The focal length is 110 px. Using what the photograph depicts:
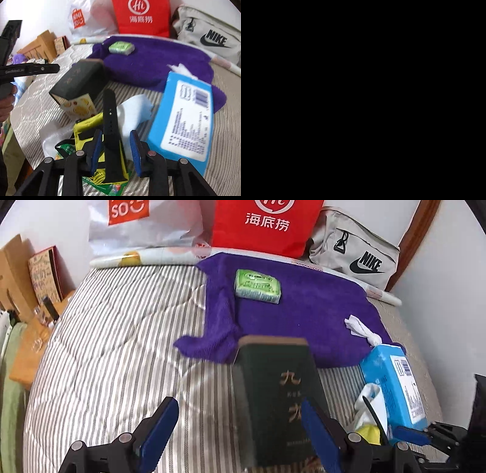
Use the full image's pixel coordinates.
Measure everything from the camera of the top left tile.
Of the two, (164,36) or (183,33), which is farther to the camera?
(164,36)

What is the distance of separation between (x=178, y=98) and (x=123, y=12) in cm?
42.7

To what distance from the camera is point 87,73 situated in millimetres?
204

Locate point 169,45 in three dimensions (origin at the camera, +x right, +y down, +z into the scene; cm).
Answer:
(16.5, -17.8, 30.7)

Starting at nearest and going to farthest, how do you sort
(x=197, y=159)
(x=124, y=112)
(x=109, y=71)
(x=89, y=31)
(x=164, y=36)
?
(x=197, y=159) → (x=124, y=112) → (x=109, y=71) → (x=164, y=36) → (x=89, y=31)

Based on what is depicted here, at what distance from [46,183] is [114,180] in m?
0.085

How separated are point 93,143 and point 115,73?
181mm

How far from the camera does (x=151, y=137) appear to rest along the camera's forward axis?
0.373 feet

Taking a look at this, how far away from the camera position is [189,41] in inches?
11.86

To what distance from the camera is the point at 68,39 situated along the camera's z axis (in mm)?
736

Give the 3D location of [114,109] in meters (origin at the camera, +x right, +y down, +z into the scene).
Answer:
(-0.008, 0.016, 0.148)

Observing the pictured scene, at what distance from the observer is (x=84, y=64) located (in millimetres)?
225

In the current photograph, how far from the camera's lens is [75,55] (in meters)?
0.424

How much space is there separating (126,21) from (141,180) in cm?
52.5

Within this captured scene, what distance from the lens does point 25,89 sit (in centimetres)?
72.3

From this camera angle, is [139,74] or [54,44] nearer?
[139,74]

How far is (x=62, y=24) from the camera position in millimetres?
620
